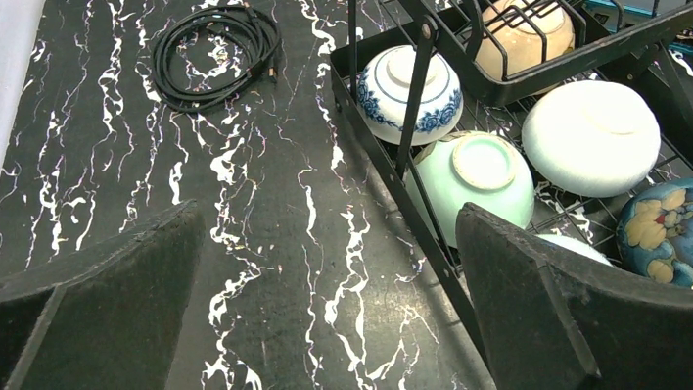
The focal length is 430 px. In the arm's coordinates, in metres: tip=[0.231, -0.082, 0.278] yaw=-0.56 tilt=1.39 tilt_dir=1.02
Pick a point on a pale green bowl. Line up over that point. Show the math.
Pale green bowl: pixel (472, 165)
Where the gripper would land: (346, 324)
Offset right in the picture ≈ 0.110 m
Offset up in the picture ≈ 0.113 m
Picture right, in the arm's axes = (cos(yaw), sin(yaw)) = (cos(-0.56), sin(-0.56)) = (0.847, -0.531)
Picture up, in the arm's axes = (-sin(yaw), cos(yaw)) = (0.531, 0.847)
Move = offset right × picture right + offset up × picture up = 0.110 × (0.847, -0.531) + 0.113 × (0.531, 0.847) = (0.153, 0.037) m
Goal = tip + move = (0.231, -0.082) + (0.153, 0.037) = (0.384, -0.045) m
Distance to move = √(0.153² + 0.037²) = 0.157 m
Lined up already (within 0.02 m)? 0.157 ≥ 0.02, so no
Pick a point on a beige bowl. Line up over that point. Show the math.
Beige bowl: pixel (518, 37)
Where the gripper would land: (346, 324)
Offset right in the picture ≈ 0.178 m
Offset up in the picture ≈ 0.255 m
Picture right, in the arm's axes = (cos(yaw), sin(yaw)) = (cos(-0.56), sin(-0.56)) = (0.847, -0.531)
Picture up, in the arm's axes = (-sin(yaw), cos(yaw)) = (0.531, 0.847)
Move = offset right × picture right + offset up × picture up = 0.178 × (0.847, -0.531) + 0.255 × (0.531, 0.847) = (0.286, 0.121) m
Goal = tip + move = (0.231, -0.082) + (0.286, 0.121) = (0.517, 0.039) m
Distance to move = √(0.286² + 0.121²) = 0.311 m
Lined up already (within 0.02 m)? 0.311 ≥ 0.02, so no
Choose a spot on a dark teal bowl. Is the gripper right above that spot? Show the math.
Dark teal bowl: pixel (687, 228)
Where the gripper would land: (346, 324)
Offset right in the picture ≈ 0.265 m
Offset up in the picture ≈ 0.053 m
Picture right, in the arm's axes = (cos(yaw), sin(yaw)) = (cos(-0.56), sin(-0.56)) = (0.847, -0.531)
Picture up, in the arm's axes = (-sin(yaw), cos(yaw)) = (0.531, 0.847)
Move = offset right × picture right + offset up × picture up = 0.265 × (0.847, -0.531) + 0.053 × (0.531, 0.847) = (0.253, -0.096) m
Goal = tip + move = (0.231, -0.082) + (0.253, -0.096) = (0.484, -0.178) m
Distance to move = √(0.253² + (-0.096)²) = 0.271 m
Lined up (within 0.02 m)? 0.271 ≥ 0.02, so no
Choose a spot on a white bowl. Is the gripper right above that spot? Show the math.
White bowl: pixel (589, 129)
Where the gripper would land: (346, 324)
Offset right in the picture ≈ 0.216 m
Offset up in the picture ≈ 0.144 m
Picture right, in the arm's axes = (cos(yaw), sin(yaw)) = (cos(-0.56), sin(-0.56)) = (0.847, -0.531)
Picture up, in the arm's axes = (-sin(yaw), cos(yaw)) = (0.531, 0.847)
Move = offset right × picture right + offset up × picture up = 0.216 × (0.847, -0.531) + 0.144 × (0.531, 0.847) = (0.259, 0.007) m
Goal = tip + move = (0.231, -0.082) + (0.259, 0.007) = (0.490, -0.075) m
Distance to move = √(0.259² + 0.007²) = 0.259 m
Lined up (within 0.02 m)? 0.259 ≥ 0.02, so no
